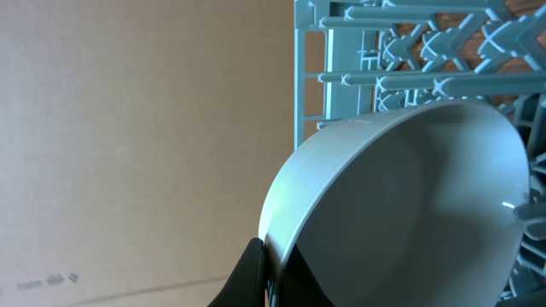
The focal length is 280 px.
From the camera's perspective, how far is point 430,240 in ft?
0.473

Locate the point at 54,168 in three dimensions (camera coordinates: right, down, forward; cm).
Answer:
(-30.9, 2.0, 38.6)

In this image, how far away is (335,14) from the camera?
324mm

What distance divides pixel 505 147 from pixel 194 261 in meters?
0.457

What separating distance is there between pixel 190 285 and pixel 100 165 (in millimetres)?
246

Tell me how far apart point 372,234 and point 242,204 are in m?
0.339

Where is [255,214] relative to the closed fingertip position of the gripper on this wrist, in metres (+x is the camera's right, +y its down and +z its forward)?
(-0.030, 0.068, 0.376)

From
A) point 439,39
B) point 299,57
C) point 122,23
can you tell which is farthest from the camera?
point 122,23

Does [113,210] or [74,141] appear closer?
[74,141]

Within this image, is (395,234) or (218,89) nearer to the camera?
(395,234)

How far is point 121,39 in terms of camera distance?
0.374m

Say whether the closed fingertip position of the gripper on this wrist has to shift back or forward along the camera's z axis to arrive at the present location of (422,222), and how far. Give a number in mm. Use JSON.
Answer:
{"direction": "forward", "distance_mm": 49}

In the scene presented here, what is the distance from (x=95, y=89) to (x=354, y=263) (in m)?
0.400

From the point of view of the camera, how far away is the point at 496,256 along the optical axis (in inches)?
5.05

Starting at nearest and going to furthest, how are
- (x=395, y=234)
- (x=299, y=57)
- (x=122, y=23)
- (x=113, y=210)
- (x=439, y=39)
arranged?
1. (x=395, y=234)
2. (x=439, y=39)
3. (x=299, y=57)
4. (x=122, y=23)
5. (x=113, y=210)

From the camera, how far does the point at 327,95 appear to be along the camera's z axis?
348 mm

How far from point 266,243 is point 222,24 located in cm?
38.7

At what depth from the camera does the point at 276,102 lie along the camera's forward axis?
442 mm

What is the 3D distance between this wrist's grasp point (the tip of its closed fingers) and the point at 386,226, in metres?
0.077

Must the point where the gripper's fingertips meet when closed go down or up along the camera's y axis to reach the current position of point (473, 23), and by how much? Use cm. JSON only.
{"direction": "up", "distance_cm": 13.0}

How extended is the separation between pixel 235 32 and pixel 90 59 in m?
0.202

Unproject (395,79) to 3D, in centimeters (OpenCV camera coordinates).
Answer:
(8.3, -5.1, 19.0)

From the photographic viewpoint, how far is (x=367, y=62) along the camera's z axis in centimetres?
33.2

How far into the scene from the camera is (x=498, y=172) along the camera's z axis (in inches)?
4.70

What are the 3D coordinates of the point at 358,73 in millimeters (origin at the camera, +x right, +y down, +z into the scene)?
(73, -70, 239)

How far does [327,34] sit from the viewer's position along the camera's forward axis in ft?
1.080
